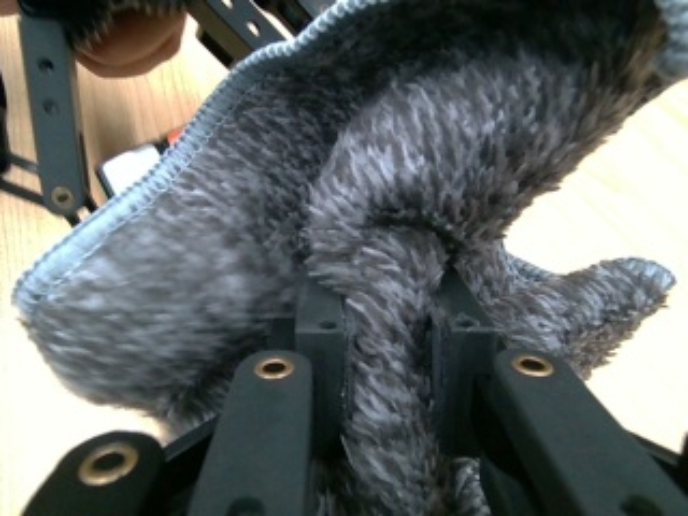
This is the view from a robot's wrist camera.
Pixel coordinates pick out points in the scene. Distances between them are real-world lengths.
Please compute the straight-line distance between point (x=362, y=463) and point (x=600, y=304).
2.5 inches
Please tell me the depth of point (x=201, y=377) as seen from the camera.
3.8 inches
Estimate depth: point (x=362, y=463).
3.0 inches
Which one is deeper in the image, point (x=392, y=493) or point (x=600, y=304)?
Point (x=600, y=304)
